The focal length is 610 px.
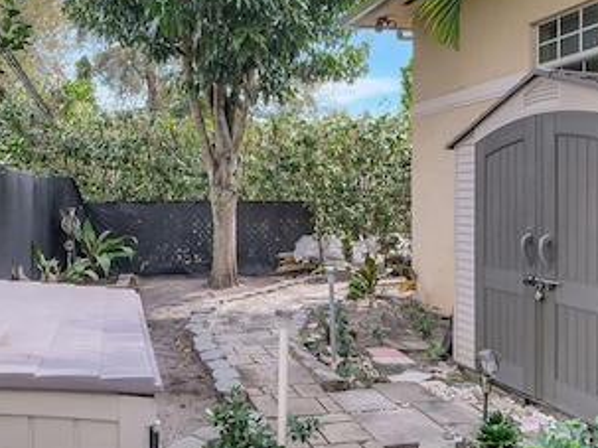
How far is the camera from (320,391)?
16.0 ft

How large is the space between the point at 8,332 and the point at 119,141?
365 inches

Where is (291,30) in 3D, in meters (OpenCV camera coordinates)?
(-0.12, -2.43, 7.63)

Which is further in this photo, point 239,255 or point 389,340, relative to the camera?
point 239,255

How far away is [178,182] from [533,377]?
26.0ft

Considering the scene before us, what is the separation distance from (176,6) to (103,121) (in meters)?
4.11

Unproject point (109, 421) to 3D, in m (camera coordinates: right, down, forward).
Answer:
(-0.48, 0.49, 1.51)

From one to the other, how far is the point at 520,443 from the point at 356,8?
618 centimetres

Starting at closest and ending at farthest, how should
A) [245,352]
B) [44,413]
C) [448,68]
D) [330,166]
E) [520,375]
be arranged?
[44,413] → [520,375] → [245,352] → [448,68] → [330,166]

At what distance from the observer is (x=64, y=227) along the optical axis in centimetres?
884

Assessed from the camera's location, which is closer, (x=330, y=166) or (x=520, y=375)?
(x=520, y=375)

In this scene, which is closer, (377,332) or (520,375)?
(520,375)

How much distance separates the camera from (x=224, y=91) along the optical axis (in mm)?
8909

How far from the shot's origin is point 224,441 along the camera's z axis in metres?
3.23

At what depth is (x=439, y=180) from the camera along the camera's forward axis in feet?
25.9

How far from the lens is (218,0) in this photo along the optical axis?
716 cm

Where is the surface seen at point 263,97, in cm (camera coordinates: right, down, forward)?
(-57, -193, 927)

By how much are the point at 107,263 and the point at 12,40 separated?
508cm

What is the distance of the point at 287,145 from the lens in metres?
10.8

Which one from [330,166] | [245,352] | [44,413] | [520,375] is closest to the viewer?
[44,413]

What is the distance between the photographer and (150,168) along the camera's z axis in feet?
36.4

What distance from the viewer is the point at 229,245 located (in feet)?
31.6

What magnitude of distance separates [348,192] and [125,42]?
4171 millimetres
